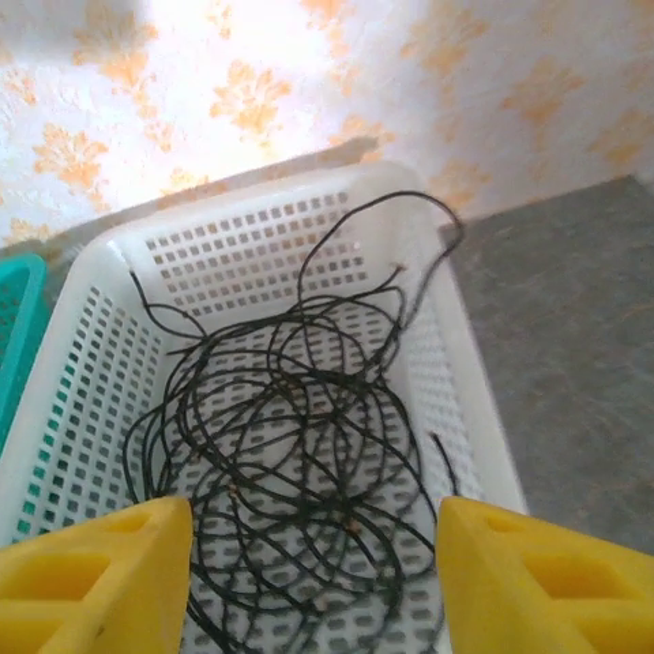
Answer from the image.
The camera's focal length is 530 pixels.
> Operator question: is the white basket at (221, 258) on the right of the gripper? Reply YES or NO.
NO
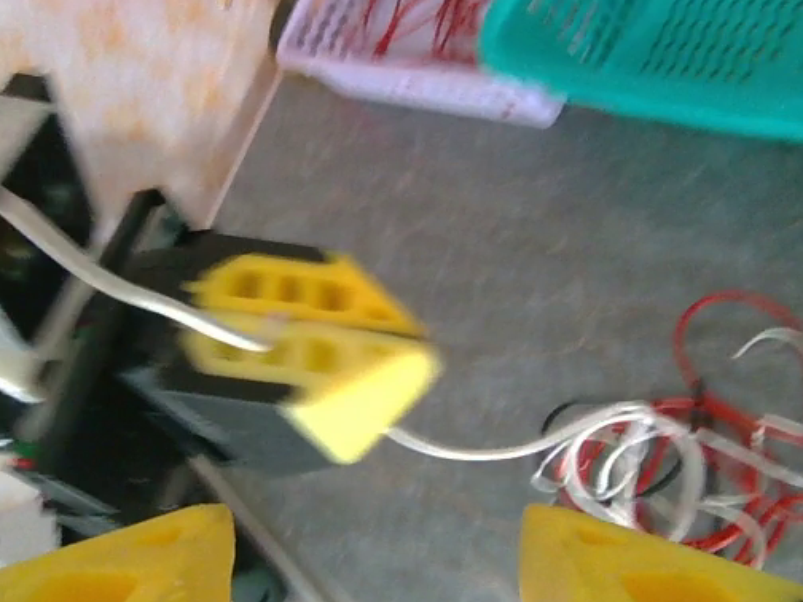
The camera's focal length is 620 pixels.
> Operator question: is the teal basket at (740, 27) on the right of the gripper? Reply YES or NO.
YES
